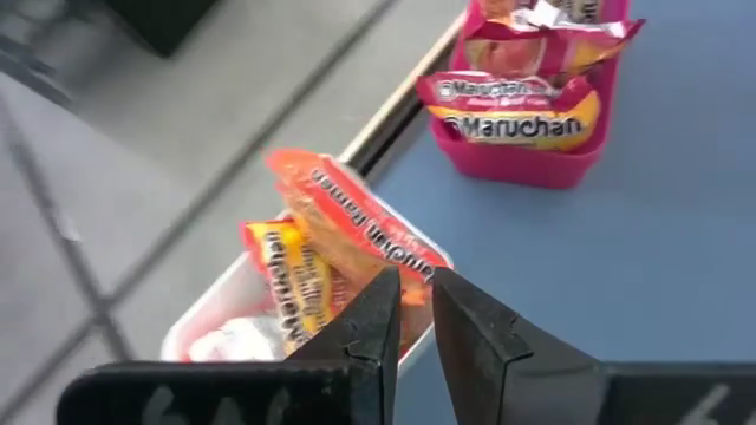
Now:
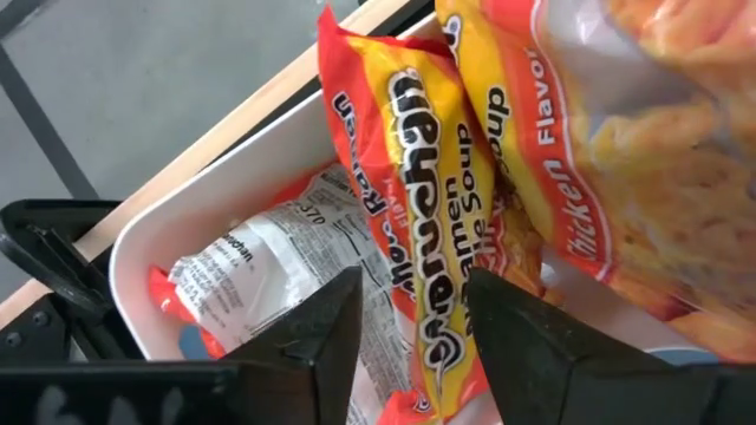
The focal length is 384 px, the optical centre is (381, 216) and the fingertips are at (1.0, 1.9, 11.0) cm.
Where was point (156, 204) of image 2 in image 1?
[191, 314]
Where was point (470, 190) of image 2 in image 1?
[311, 270]
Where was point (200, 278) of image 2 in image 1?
[205, 346]
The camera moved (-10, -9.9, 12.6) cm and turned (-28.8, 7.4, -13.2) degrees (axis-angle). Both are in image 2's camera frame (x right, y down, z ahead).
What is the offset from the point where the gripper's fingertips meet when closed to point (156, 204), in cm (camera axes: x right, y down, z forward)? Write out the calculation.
In image 1: (191, 314)
Lens distortion: small
Corrected for the turn = (191, 314) rotated by (28.8, -7.4, 13.2) degrees = (121, 60)
Shift in y = 60 − 204 = -144 px
Pixels from centre = 60 − 216 = -156 px
Depth = (focal length × move down − pixels from centre × move ahead) / shift = (384 × (-9.9) − (-156) × 12.6) / (-144) = (-3801.6 − (-1965.6)) / (-144) = -1836 / (-144) = 12.8 cm
Right of the camera = (x − centre x) × depth / focal length = (156 − 381) × 12.8 / 384 = -7.5 cm
Down from the camera = (y − centre y) × depth / focal length = (204 − 216) × 12.8 / 384 = -0.4 cm
Offset = (right, down, depth) − fingertips = (-7.5, -0.4, 12.8) − (1.0, 1.9, 11.0) = (-8.5, -2.3, 1.8) cm
Between the fingers? no
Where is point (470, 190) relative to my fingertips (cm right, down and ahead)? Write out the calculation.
In image 1: (311, 270)
Lens distortion: small
Corrected for the turn = (311, 270) rotated by (28.8, -7.4, 13.2) degrees = (263, 43)
Shift in x = 263 − 470 = -207 px
Pixels from centre = 263 − 381 = -118 px
Depth = (focal length × move right − pixels from centre × move ahead) / shift = (384 × (-10) − (-118) × 12.6) / (-207) = (-3840 − (-1486.8)) / (-207) = -2353.2 / (-207) = 11.4 cm
Right of the camera = (x − centre x) × depth / focal length = (470 − 381) × 11.4 / 384 = 2.6 cm
Down from the camera = (y − centre y) × depth / focal length = (190 − 216) × 11.4 / 384 = -0.8 cm
Offset = (right, down, depth) − fingertips = (2.6, -0.8, 11.4) − (1.0, 1.9, 11.0) = (1.6, -2.7, 0.4) cm
Between the fingers? no
